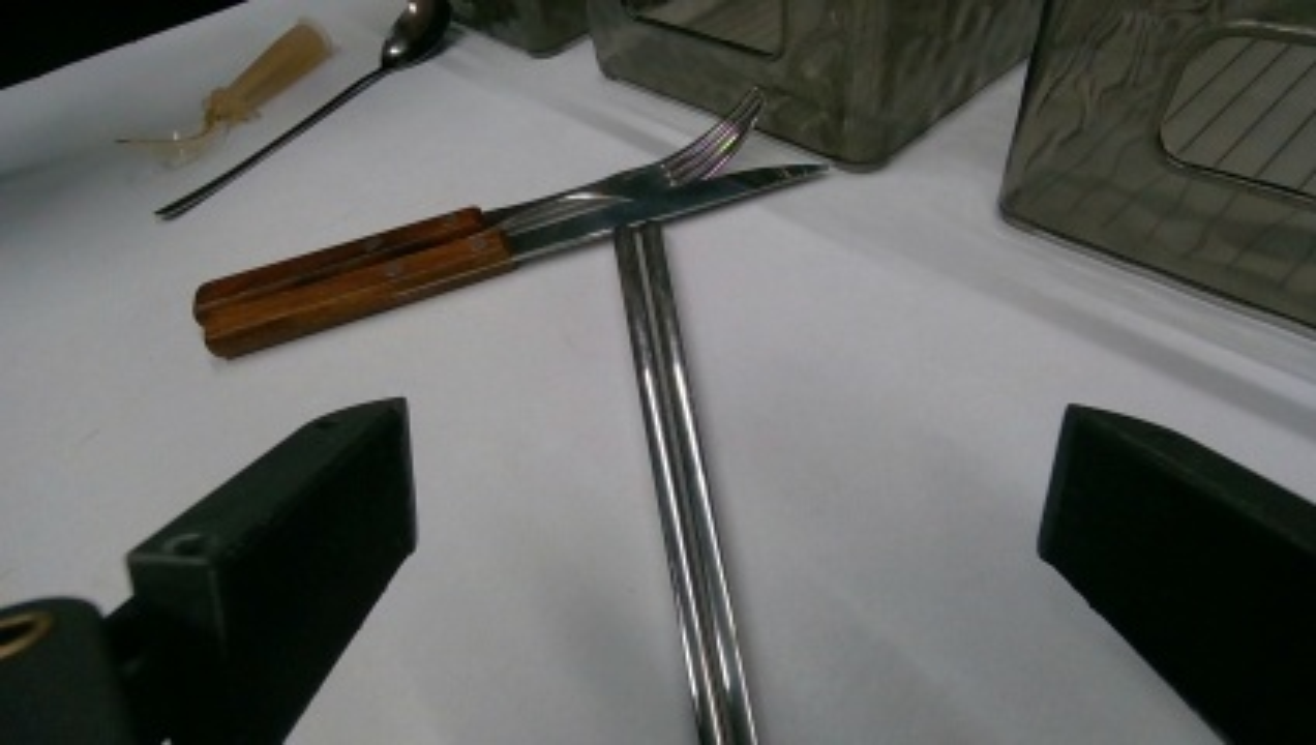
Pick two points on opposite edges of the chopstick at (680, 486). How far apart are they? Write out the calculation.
Real size: about 1.1 cm
Edge pixels: (658, 490), (706, 482)
Size in pixels = sqrt((706 - 658)^2 + (490 - 482)^2) = 49 px
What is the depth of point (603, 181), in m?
0.24
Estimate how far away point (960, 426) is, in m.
0.15
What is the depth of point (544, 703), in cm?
12.6
